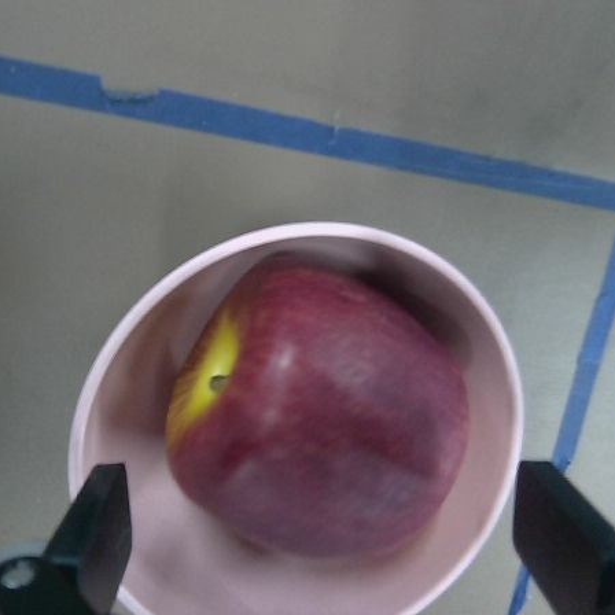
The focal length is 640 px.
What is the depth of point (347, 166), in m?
0.205
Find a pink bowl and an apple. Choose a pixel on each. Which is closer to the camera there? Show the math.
Pink bowl: pixel (224, 597), depth ≈ 18.8 cm
Apple: pixel (315, 428), depth ≈ 15.6 cm
Comparison: 15.6 < 18.8
Answer: apple
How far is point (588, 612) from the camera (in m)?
0.109
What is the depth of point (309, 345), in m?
0.156
